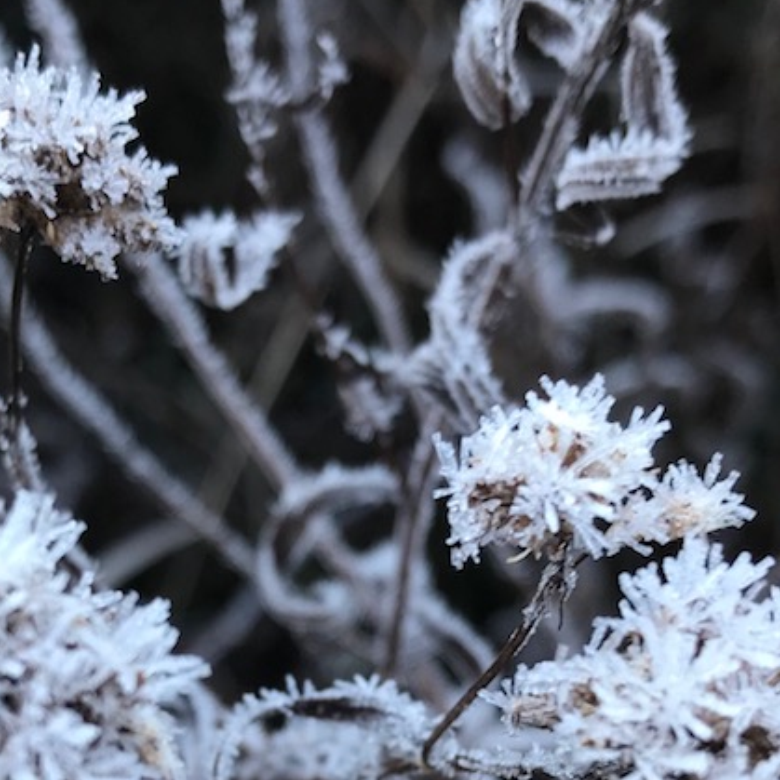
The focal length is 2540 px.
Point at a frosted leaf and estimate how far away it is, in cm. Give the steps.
Position in the image: (639, 131)
Edge pixels: (600, 201), (665, 30)
Size in pixels = √((665 − 600)² + (201 − 30)²) = 183 px
Real size ≈ 1.6 cm
Distance from the camera = focal length × real size / size in pixels = 2540 × 1.6 / 183 = 22.2 cm
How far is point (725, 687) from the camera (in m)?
0.182
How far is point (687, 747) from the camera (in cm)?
18.2
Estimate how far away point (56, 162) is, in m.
0.194
